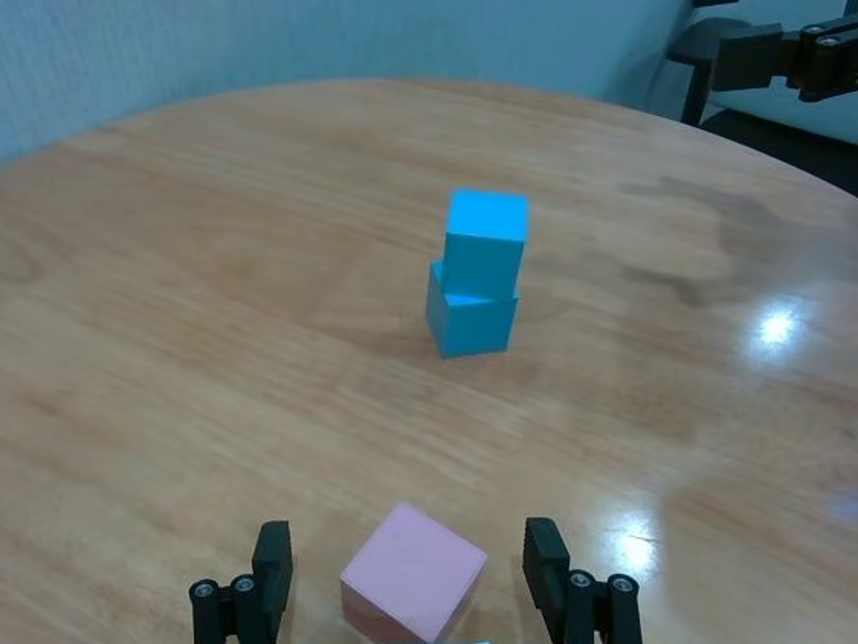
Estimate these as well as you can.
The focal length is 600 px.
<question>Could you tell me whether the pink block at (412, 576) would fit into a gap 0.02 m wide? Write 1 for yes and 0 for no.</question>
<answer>0</answer>
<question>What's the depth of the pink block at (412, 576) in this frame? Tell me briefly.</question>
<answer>Looking through the camera, the pink block at (412, 576) is about 0.163 m away.</answer>
